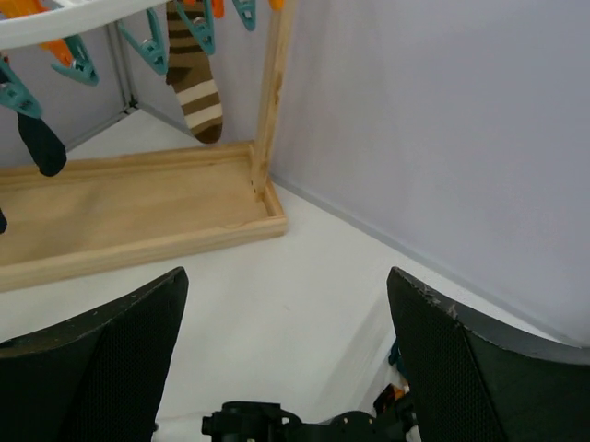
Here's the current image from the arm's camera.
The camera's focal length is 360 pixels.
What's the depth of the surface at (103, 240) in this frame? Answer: 0.66 m.
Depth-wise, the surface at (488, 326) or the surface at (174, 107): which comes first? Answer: The surface at (488, 326).
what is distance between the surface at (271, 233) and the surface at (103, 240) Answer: 0.31 m.
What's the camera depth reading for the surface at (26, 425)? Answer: 0.06 m.
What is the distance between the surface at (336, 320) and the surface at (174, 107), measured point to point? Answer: 0.63 m.
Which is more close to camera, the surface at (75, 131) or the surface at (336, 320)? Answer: The surface at (336, 320).
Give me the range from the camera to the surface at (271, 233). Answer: 0.71 m.
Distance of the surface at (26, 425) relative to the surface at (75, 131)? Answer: 0.95 m.
